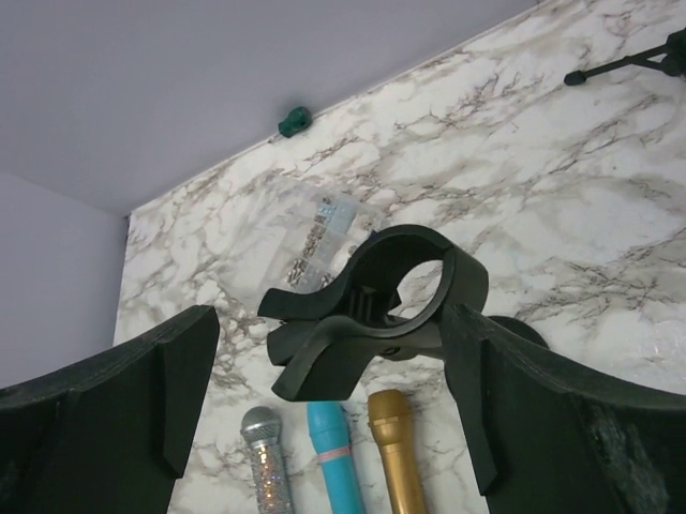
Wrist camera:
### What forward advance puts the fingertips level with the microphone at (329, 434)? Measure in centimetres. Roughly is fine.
7 cm from the fingertips.

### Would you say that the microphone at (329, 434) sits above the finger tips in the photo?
No.

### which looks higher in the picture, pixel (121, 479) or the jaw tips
In the picture, the jaw tips appear higher than pixel (121, 479).

